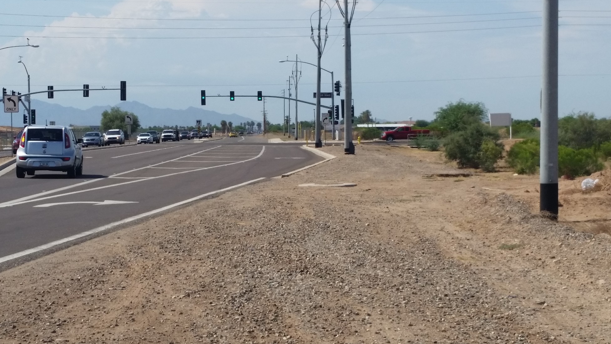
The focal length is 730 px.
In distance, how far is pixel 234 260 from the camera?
9030 millimetres

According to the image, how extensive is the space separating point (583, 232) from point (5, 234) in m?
8.85

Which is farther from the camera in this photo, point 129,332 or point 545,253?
point 545,253

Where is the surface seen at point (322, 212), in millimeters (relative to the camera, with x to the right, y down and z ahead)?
(331, 778, 13865)

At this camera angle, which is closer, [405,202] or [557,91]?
[557,91]

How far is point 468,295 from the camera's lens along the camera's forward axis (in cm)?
731

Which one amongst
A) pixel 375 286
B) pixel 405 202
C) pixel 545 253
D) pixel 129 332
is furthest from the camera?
pixel 405 202

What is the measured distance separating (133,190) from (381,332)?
1488 cm

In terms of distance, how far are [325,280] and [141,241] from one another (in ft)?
12.2

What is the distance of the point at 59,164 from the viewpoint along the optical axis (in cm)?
2486

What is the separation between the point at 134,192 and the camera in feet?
63.4

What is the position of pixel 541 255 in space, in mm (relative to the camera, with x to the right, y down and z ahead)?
(2996, 1056, 9268)

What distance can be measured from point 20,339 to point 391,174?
20.8 meters

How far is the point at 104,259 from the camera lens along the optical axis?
361 inches

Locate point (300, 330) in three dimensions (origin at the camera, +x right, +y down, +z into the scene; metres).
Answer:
(-0.05, 1.33, 6.12)

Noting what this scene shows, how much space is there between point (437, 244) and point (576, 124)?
27916 mm

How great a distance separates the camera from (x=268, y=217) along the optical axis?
1327 centimetres

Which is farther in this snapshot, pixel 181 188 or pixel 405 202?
pixel 181 188

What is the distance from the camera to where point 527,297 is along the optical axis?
7302 mm

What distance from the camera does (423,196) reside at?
55.7 ft

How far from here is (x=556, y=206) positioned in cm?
1197

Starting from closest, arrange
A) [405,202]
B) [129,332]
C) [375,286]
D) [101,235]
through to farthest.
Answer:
[129,332] < [375,286] < [101,235] < [405,202]

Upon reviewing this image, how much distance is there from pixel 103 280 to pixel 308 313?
2601mm
